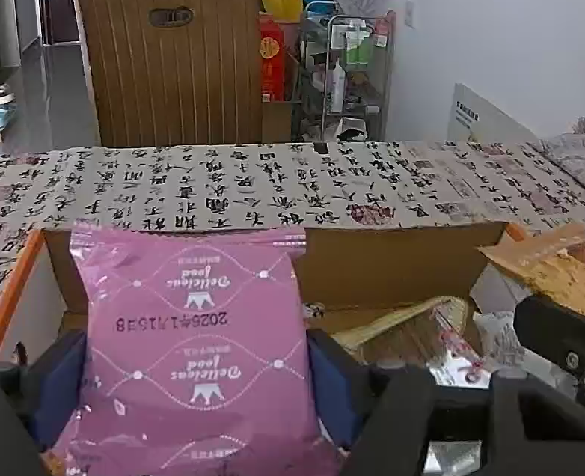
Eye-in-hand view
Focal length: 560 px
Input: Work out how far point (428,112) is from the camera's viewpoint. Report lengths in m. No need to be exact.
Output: 1.8 metres
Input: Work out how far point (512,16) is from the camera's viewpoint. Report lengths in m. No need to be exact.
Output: 1.2 metres
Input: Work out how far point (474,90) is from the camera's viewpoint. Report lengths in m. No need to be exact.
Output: 1.5 metres
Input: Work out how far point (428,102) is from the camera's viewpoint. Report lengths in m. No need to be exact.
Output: 1.8 metres
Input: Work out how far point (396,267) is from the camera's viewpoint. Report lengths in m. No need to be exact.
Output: 0.4 metres
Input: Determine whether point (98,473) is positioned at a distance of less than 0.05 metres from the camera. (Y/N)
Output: N
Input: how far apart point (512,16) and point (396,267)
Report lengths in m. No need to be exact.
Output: 1.1 metres
